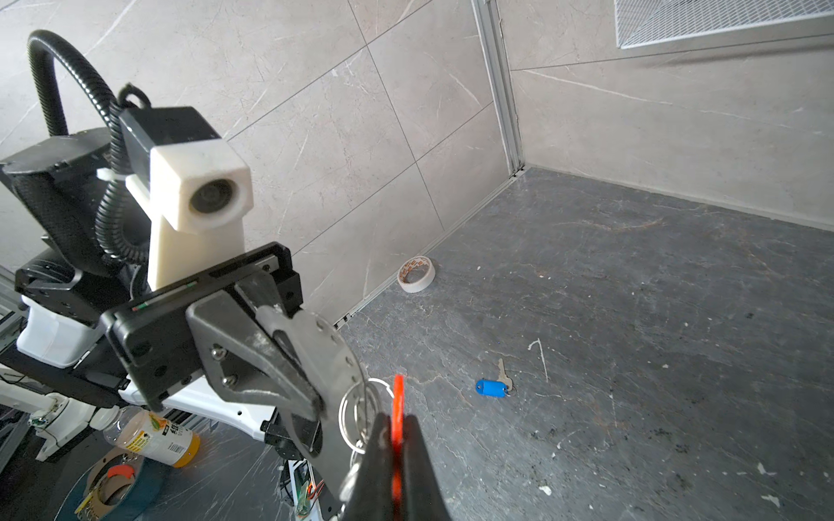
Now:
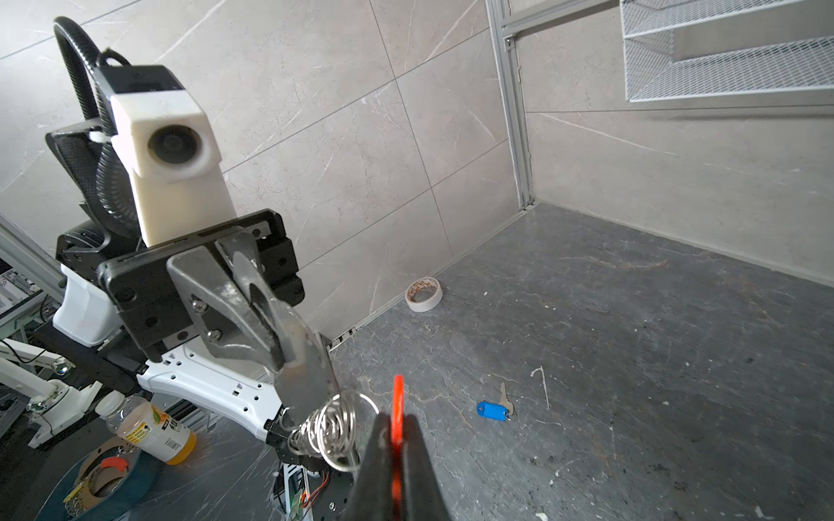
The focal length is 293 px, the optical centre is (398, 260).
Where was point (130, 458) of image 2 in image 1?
[135, 465]
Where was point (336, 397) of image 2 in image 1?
moved
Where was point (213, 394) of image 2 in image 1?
[203, 402]
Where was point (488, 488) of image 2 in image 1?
[491, 465]
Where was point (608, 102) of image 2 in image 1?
[598, 51]
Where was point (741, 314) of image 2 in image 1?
[740, 267]
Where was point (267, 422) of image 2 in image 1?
[264, 423]
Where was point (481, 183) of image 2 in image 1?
[468, 151]
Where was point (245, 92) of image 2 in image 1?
[201, 74]
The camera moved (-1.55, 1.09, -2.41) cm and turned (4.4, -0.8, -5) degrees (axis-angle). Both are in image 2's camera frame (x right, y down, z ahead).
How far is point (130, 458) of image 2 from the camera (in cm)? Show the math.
Match in image 1: (135, 465)
Lens distortion: small, but non-square pixels can throw off triangulation
Estimated depth ≈ 63.6 cm
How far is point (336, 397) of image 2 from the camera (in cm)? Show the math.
Match in image 1: it moved, so can't triangulate
Estimated depth ≈ 14.7 cm
